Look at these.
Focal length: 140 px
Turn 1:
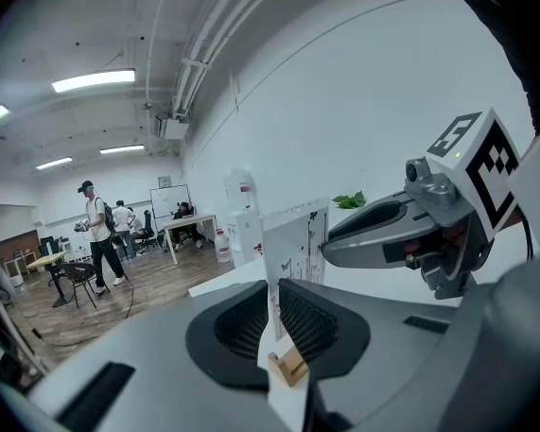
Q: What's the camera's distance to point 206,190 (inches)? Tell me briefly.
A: The z-distance from the camera to point 206,190 is 104 inches.
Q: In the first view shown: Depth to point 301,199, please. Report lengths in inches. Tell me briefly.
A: The distance from the camera to point 301,199 is 43 inches.
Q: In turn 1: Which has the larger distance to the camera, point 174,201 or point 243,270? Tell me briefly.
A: Of the two, point 174,201 and point 243,270, the farther is point 174,201.
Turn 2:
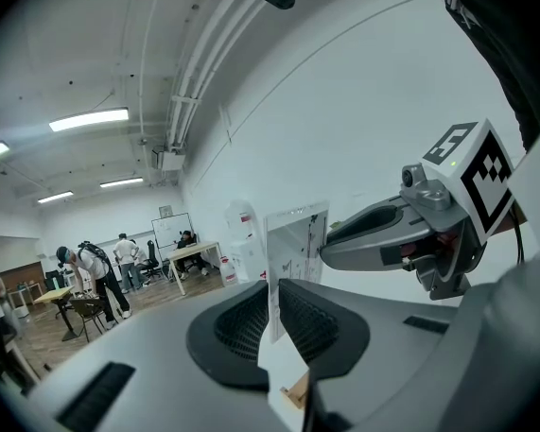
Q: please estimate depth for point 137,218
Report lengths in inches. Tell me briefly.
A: Measured from the camera, point 137,218 is 133 inches away.
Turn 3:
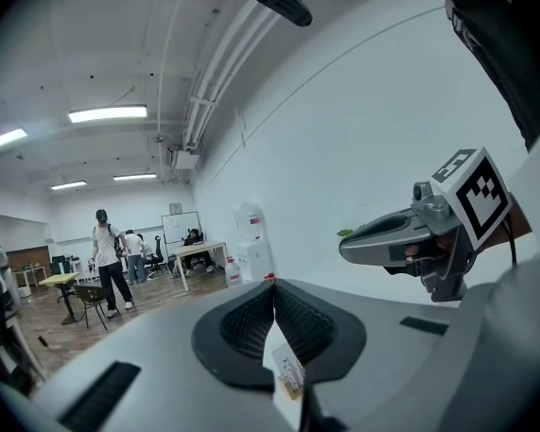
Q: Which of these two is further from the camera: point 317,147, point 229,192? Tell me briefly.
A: In this photo, of point 317,147 and point 229,192, the more distant one is point 229,192.
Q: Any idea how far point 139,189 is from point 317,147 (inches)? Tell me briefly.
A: Point 317,147 lies at a distance from point 139,189 of about 199 inches.
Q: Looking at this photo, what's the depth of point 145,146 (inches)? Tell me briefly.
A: Looking through the camera, point 145,146 is about 95 inches away.
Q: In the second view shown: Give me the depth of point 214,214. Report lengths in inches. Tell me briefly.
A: Point 214,214 appears at a camera distance of 96 inches.
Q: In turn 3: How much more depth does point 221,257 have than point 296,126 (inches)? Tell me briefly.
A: The depth gap between point 296,126 and the farther point 221,257 is 73 inches.
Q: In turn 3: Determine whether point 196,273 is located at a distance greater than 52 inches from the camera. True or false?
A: True.
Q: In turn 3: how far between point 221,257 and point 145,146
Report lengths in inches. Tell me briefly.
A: The straight-line distance between point 221,257 and point 145,146 is 122 inches.
